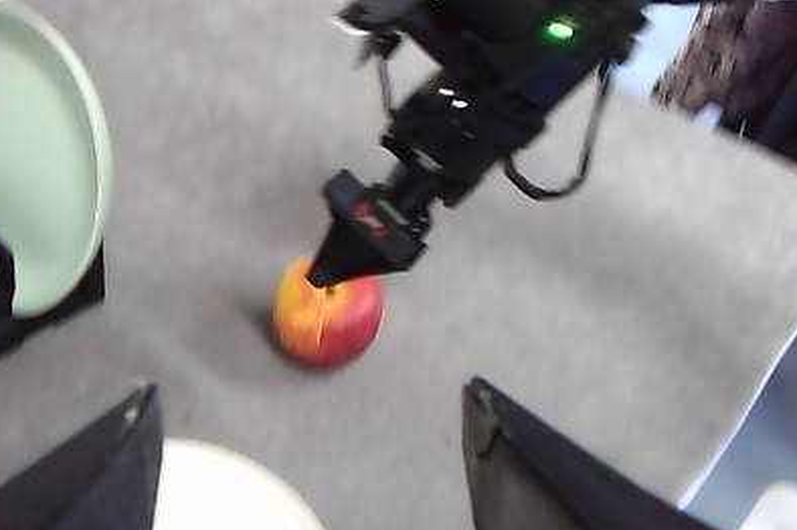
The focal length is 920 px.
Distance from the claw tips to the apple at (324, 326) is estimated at 44.8 centimeters.
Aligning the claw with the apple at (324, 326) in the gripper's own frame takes 0.6 centimeters to the right and 19.0 centimeters down.
